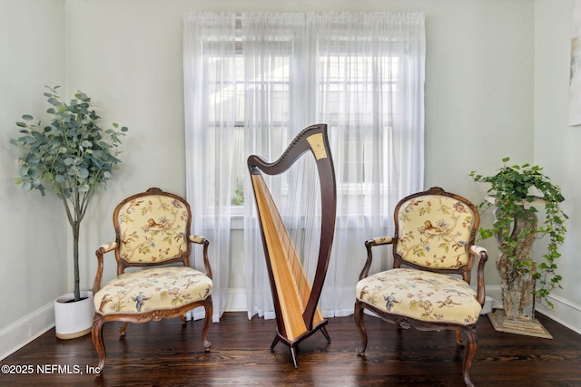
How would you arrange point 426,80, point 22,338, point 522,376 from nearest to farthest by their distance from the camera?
point 522,376 → point 22,338 → point 426,80

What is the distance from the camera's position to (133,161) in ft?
8.55

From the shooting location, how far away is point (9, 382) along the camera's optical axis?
1.75 metres

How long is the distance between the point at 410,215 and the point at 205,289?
1.50 m

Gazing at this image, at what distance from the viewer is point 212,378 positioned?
5.82 ft

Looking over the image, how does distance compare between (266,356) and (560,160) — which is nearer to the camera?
(266,356)

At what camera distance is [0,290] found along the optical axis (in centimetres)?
199

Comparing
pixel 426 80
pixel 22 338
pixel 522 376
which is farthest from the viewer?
pixel 426 80

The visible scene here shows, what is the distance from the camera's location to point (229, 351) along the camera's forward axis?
80.7 inches

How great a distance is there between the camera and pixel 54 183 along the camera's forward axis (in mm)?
2184

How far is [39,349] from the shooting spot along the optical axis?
6.80 ft

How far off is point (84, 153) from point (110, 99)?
63 cm

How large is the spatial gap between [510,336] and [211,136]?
265 centimetres

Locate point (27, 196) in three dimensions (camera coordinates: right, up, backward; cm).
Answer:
(-184, -2, -221)

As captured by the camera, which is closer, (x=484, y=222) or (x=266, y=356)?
(x=266, y=356)

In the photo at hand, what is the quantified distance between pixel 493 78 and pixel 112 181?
3.29m

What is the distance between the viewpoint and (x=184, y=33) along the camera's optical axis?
2488mm

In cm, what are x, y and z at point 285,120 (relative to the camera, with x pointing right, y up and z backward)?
(-4, 59, -253)

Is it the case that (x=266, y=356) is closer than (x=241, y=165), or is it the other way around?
(x=266, y=356)

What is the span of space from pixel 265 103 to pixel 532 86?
7.38 ft

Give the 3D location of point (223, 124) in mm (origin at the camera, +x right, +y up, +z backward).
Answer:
(-535, 553, -2521)

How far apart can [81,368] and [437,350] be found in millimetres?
2200

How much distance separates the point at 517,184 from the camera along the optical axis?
2.17m
